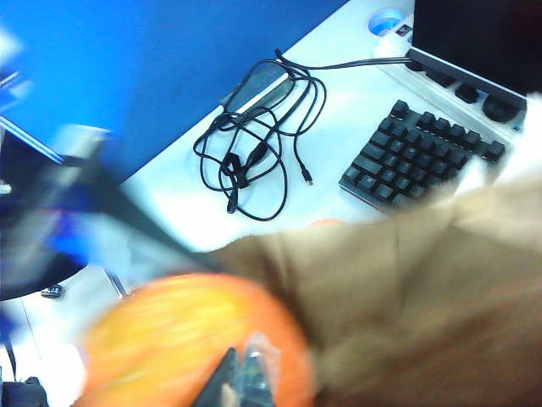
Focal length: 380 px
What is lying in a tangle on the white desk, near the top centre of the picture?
It is a black cable, loosely coiled in loops.
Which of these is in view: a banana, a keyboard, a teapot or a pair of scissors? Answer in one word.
Keyboard
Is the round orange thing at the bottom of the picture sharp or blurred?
It is blurred, with smeared edges.
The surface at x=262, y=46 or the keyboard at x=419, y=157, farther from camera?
surface at x=262, y=46
